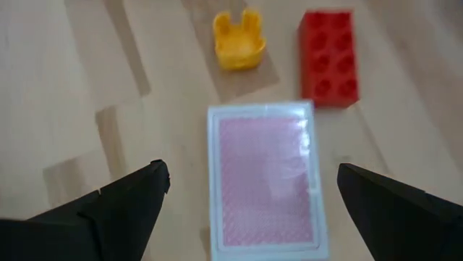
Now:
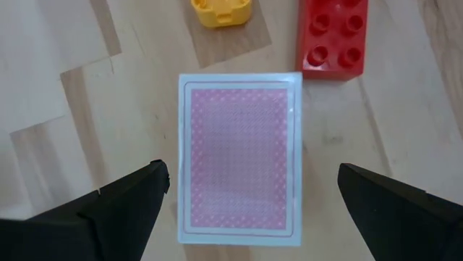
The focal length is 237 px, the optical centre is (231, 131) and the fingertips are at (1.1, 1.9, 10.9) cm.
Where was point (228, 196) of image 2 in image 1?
[257, 213]
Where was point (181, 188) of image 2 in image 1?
[214, 208]
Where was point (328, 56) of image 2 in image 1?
[331, 88]
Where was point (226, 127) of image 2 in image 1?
[251, 150]
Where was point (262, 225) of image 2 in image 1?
[291, 239]
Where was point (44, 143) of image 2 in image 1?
[75, 177]
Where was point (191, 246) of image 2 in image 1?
out of view
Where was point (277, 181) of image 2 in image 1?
[301, 196]
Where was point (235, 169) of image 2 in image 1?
[261, 187]
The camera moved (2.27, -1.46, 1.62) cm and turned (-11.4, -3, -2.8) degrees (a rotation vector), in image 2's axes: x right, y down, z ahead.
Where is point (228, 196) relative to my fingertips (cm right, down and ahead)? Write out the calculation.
Same point in image 1: (257, 213)
Lens distortion: small
Without the rotation = (257, 213) rotated by (11.4, 3, 2.8) degrees = (265, 165)
Shift in x = 265 - 228 = 37 px
Pixels from centre = 265 - 231 = 34 px
Depth = (focal length * move right - pixels from centre * move ahead) / shift = (237 * 2.27 - 34 * 1.62) / 37 = (537.99 - 55.08) / 37 = 482.91 / 37 = 13.1 cm
Right of the camera = (x - centre x) * depth / focal length = (228 - 231) * 13.1 / 237 = -0.2 cm
Down from the camera = (y - centre y) * depth / focal length = (196 - 131) * 13.1 / 237 = 3.6 cm
From the fingertips = (right, down, depth) - fingertips = (-0.2, 3.6, 13.1) - (1.1, 1.9, 10.9) = (-1.3, 1.7, 2.2) cm
If I closed now, would that point be between the fingertips? no
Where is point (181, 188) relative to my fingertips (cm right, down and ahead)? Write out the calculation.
Same point in image 1: (214, 208)
Lens distortion: small
Without the rotation = (214, 208) rotated by (11.4, 3, 2.8) degrees = (224, 158)
Shift in x = 224 - 181 = 43 px
Pixels from centre = 224 - 231 = -7 px
Depth = (focal length * move right - pixels from centre * move ahead) / shift = (237 * 2.27 - (-7) * 1.62) / 43 = (537.99 - (-11.34)) / 43 = 549.33 / 43 = 12.8 cm
Right of the camera = (x - centre x) * depth / focal length = (181 - 231) * 12.8 / 237 = -2.7 cm
Down from the camera = (y - centre y) * depth / focal length = (188 - 131) * 12.8 / 237 = 3.1 cm
From the fingertips = (right, down, depth) - fingertips = (-2.7, 3.1, 12.8) - (1.1, 1.9, 10.9) = (-3.8, 1.2, 1.9) cm
If I closed now, would that point be between the fingertips? no
